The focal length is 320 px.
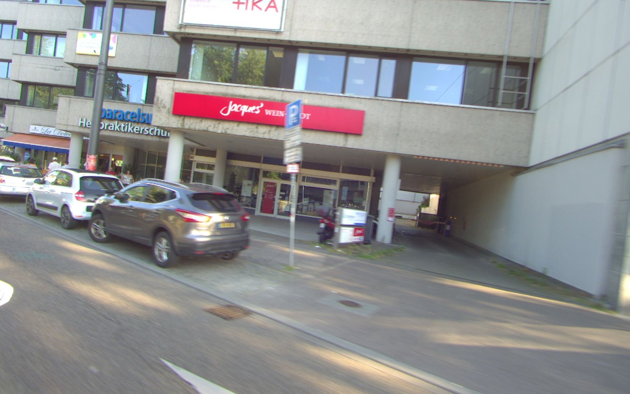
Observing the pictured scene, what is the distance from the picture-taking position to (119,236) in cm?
698

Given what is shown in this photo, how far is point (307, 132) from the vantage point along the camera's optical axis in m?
13.0

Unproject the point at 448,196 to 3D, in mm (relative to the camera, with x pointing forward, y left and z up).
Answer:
(26681, -10838, 749)

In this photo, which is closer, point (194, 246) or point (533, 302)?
point (194, 246)

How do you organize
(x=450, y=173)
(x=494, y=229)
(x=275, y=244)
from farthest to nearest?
(x=450, y=173), (x=494, y=229), (x=275, y=244)

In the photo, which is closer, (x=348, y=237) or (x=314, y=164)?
(x=348, y=237)

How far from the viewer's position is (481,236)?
16.1 meters

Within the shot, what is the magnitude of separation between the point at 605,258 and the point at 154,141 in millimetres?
20238

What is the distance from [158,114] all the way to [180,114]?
1076 millimetres

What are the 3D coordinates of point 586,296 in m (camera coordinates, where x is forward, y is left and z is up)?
(7.21, -6.02, -1.94)

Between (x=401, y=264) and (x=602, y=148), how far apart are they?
17.3 feet

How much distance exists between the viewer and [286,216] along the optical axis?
71.9ft

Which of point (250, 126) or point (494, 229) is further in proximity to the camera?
point (494, 229)

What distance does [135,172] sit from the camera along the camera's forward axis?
25216 millimetres

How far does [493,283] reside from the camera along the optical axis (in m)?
8.05

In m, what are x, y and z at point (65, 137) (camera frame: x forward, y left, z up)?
(24.75, 19.18, 5.01)

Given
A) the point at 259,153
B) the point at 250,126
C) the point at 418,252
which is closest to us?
the point at 418,252

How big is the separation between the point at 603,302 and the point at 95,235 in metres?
11.4

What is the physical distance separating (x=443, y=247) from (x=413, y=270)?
7.64 metres

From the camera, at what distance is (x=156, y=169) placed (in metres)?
25.3

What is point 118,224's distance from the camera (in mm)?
6964

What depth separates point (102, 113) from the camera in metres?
19.1

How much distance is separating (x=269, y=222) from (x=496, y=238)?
1036 centimetres
